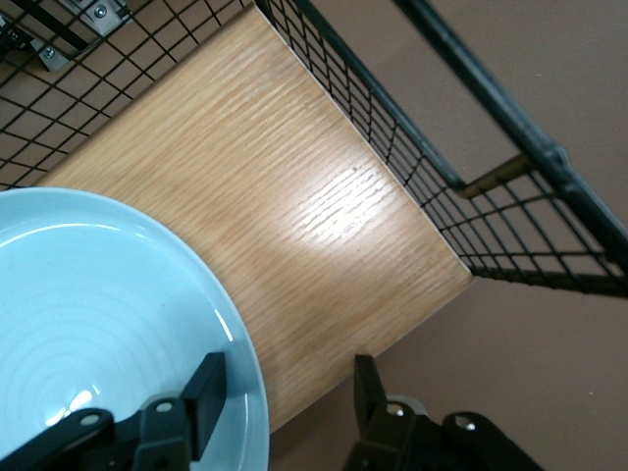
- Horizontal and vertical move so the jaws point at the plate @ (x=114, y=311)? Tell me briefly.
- Move the gripper 0.08 m left and 0.03 m up.
